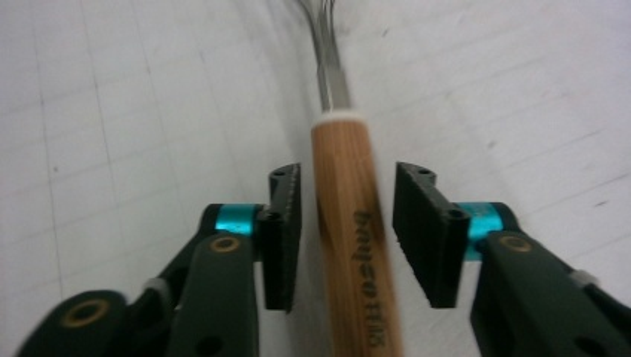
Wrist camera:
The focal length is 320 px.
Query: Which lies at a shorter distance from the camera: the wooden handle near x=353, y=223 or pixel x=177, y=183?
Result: The wooden handle near x=353, y=223
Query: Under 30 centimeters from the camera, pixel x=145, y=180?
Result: Yes
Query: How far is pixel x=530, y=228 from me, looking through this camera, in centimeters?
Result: 11.7 centimeters
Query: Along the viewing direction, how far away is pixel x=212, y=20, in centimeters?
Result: 15.0 centimeters
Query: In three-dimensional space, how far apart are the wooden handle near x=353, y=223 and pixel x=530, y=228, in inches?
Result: 2.8 inches
